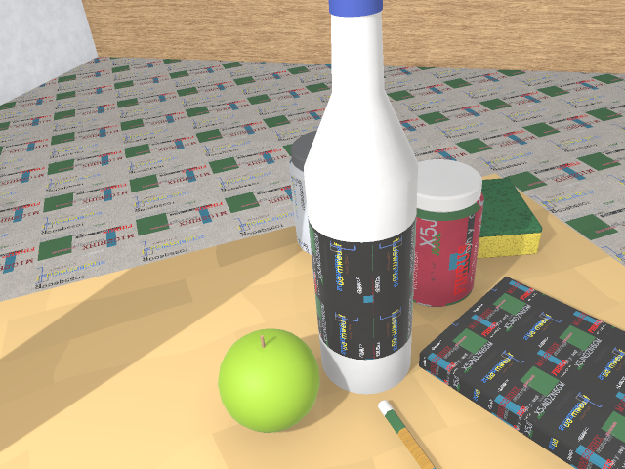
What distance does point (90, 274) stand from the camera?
171.7 cm

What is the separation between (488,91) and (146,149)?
65.69 inches

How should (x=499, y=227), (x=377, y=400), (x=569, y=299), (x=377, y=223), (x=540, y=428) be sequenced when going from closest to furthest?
(x=377, y=223) → (x=540, y=428) → (x=377, y=400) → (x=569, y=299) → (x=499, y=227)

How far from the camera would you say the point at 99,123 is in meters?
2.746

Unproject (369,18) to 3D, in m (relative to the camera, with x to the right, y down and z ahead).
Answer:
(0.031, -0.118, 0.298)

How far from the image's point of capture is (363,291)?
1.235 ft

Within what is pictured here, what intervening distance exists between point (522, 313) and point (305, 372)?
0.210 m

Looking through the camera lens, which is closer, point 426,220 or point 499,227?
point 426,220

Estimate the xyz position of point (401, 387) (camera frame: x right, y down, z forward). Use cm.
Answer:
(7.2, 12.3, 44.1)

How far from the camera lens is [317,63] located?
3.263 meters

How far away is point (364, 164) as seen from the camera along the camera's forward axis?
1.079ft

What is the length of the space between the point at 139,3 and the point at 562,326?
358.1 cm

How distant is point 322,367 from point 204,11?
128.83 inches

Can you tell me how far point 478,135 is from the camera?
91.11 inches

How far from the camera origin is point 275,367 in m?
0.381

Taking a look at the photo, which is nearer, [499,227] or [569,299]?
[569,299]

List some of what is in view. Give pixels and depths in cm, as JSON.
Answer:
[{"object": "jar", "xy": [446, 232], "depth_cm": 45.8}, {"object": "sponge", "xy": [506, 222], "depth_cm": 56.1}]

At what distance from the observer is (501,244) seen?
558mm
